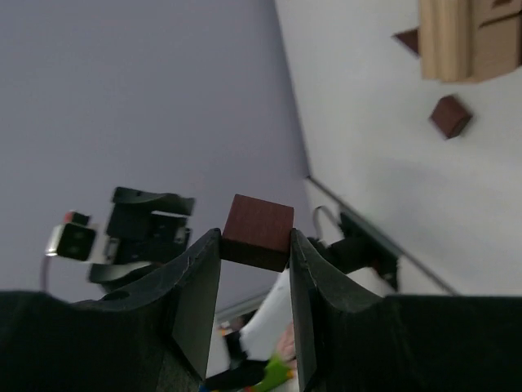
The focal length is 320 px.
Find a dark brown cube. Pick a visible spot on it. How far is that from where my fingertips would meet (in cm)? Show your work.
Where the fingertips would meet: pixel (255, 234), depth: about 14.9 cm
Dark brown cube: pixel (258, 231), depth: about 14.3 cm
Forward = object depth - fingertip depth = 14.3 - 14.9 = -0.6 cm
Right of the fingertips: about 0.2 cm
Down from the fingertips: about -0.2 cm
Distance = sqrt(forward^2 + right^2 + down^2) = sqrt((-0.6)^2 + 0.2^2 + (-0.2)^2) = 0.7 cm
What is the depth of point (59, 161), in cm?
69.9
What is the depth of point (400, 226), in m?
0.465
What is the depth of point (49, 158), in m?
0.692
